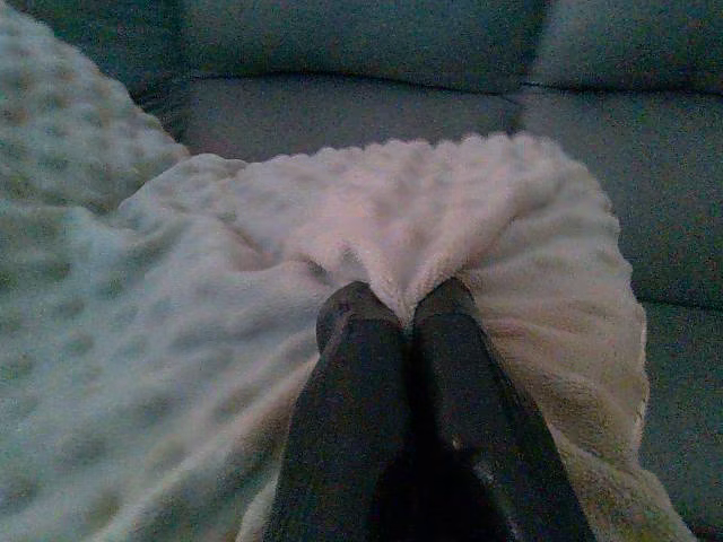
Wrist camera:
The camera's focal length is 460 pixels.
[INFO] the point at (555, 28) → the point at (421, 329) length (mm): 619
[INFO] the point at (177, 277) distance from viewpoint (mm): 128
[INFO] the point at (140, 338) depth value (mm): 117
